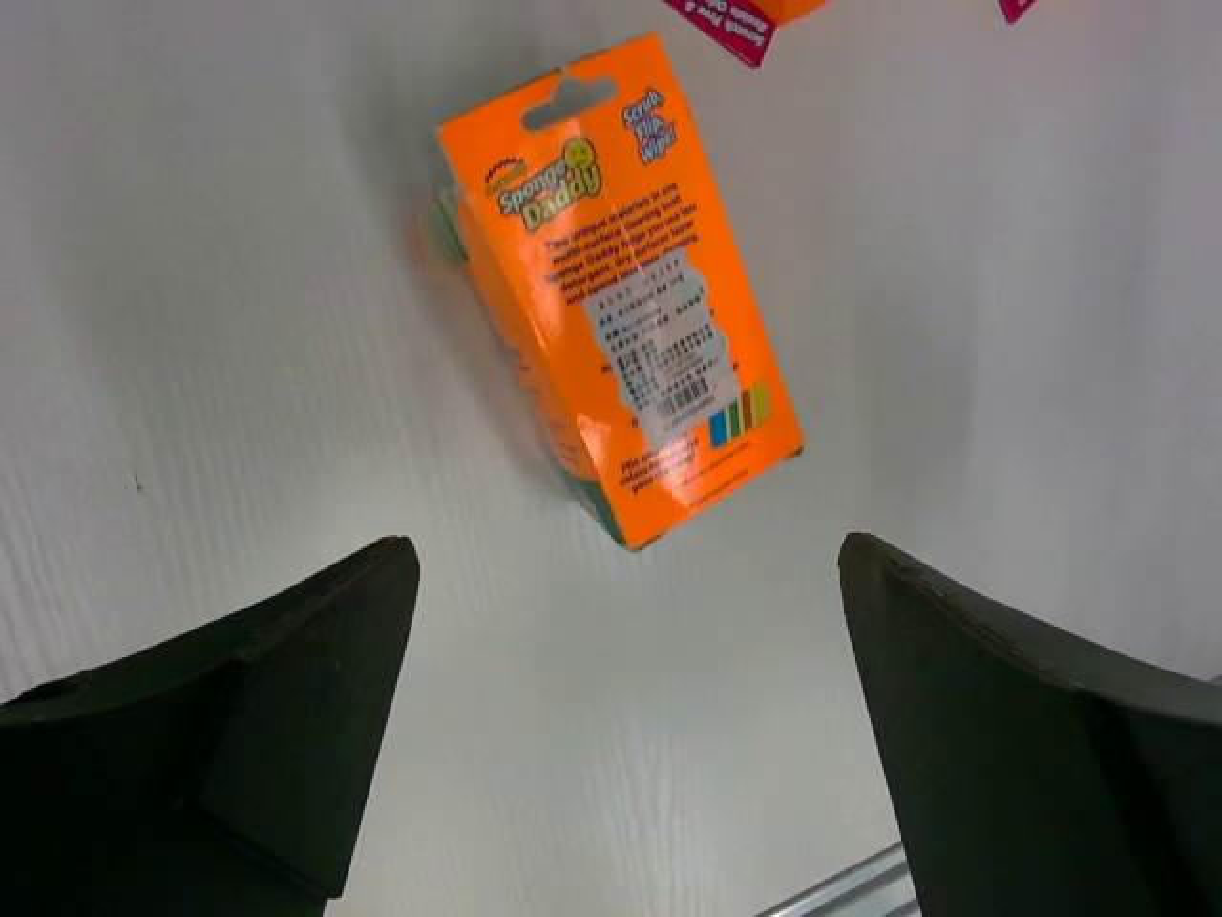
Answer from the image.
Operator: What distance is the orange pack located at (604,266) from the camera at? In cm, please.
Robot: 20.0
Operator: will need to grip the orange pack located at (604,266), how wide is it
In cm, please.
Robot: 7.2
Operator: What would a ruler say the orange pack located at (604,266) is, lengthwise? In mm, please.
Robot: 128
